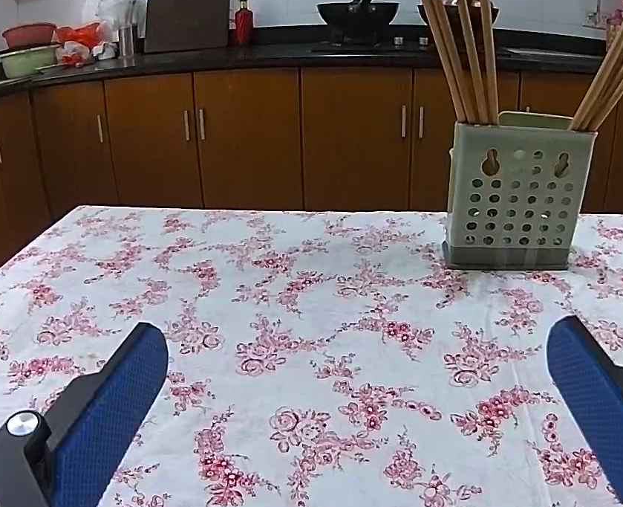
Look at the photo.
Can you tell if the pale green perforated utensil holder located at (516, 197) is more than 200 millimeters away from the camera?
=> Yes.
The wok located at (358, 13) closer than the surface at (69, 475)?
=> No.
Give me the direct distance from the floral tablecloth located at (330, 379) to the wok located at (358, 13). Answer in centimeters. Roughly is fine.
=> 149 centimeters.
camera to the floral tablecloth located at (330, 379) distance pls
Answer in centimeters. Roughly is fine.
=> 30 centimeters.
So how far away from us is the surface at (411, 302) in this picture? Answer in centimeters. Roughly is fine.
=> 38 centimeters.
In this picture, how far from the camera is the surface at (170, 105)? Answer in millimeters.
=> 1517 millimeters.
